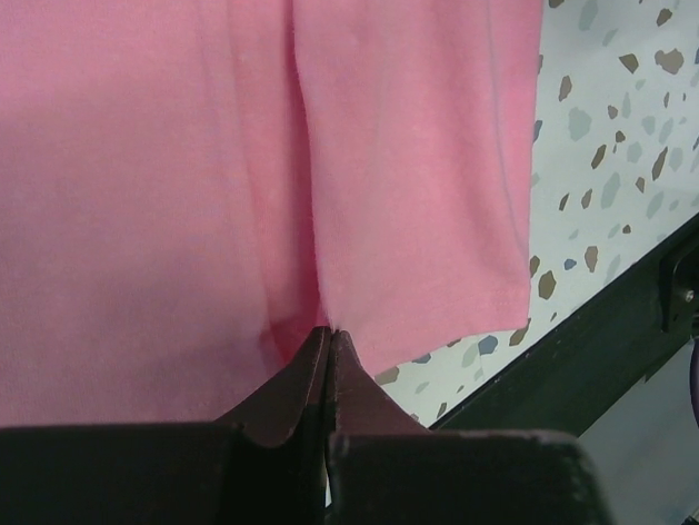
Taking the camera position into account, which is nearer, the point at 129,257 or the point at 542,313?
the point at 129,257

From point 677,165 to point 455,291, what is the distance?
0.202 metres

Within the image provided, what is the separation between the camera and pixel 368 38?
0.445 ft

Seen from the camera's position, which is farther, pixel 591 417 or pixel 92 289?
pixel 591 417

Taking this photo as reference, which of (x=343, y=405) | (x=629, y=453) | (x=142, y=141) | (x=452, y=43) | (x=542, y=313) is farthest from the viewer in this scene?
(x=629, y=453)

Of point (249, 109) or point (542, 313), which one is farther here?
point (542, 313)

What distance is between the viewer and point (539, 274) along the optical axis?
0.772 ft

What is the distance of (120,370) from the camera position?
0.128 meters

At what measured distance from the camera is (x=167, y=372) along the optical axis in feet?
0.445

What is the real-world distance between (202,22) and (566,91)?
6.49 inches

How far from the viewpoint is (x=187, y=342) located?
13.6 centimetres

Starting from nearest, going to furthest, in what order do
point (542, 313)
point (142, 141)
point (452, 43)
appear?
point (142, 141), point (452, 43), point (542, 313)

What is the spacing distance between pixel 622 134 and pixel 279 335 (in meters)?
0.215

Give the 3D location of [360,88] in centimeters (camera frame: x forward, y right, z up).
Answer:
(13.9, 0.4, 5.6)

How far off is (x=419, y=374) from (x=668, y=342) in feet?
0.875

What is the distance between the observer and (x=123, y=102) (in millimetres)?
110

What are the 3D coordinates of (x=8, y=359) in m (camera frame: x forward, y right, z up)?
(0.114, -0.090, -0.026)

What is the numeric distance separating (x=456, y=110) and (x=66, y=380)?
154 millimetres

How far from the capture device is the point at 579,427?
0.312m

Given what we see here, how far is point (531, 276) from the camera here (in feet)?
0.760

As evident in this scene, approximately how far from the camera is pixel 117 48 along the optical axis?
10.7 cm

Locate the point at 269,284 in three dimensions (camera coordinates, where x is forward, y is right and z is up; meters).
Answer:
(0.145, -0.027, -0.007)

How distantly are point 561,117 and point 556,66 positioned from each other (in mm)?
24
